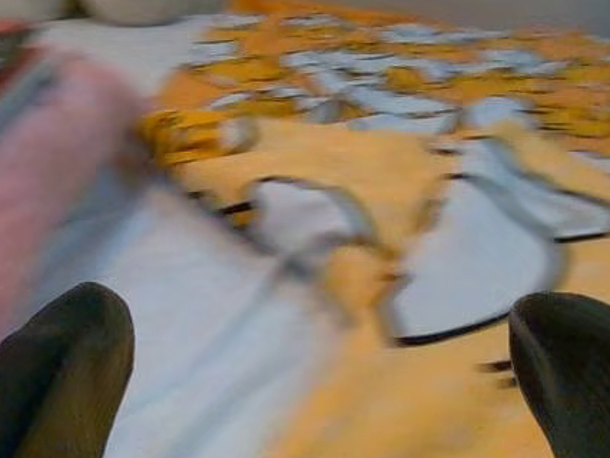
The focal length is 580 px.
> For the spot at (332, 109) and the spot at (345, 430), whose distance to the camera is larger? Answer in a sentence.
In this photo, of the spot at (332, 109) and the spot at (345, 430), the more distant one is the spot at (332, 109).
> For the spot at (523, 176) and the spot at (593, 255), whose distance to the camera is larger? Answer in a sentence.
In this photo, of the spot at (523, 176) and the spot at (593, 255), the more distant one is the spot at (523, 176).
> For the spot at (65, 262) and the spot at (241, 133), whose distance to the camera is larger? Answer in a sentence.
In this photo, of the spot at (65, 262) and the spot at (241, 133), the more distant one is the spot at (241, 133).
